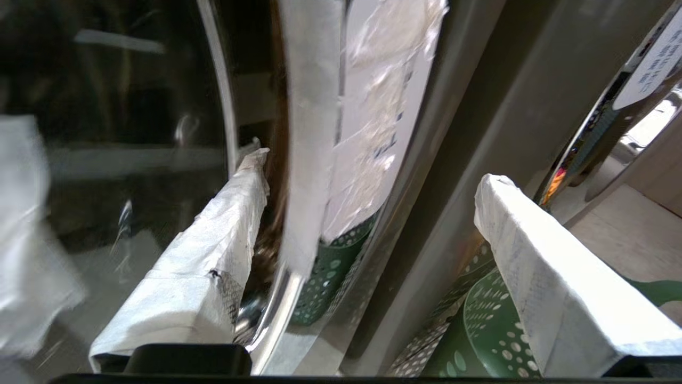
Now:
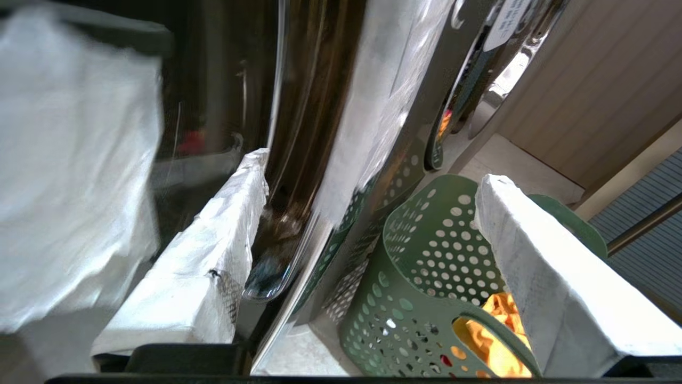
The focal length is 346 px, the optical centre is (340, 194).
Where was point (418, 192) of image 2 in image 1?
hidden
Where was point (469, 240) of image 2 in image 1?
hidden
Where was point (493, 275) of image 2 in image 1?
hidden
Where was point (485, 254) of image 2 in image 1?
hidden
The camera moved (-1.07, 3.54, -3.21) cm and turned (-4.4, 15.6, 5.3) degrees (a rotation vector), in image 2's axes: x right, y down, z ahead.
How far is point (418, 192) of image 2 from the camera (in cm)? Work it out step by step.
Match in image 1: hidden, so can't triangulate
Estimated depth ~ 50.4 cm
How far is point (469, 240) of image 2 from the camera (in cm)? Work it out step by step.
Match in image 1: hidden, so can't triangulate
Estimated depth ~ 59.3 cm
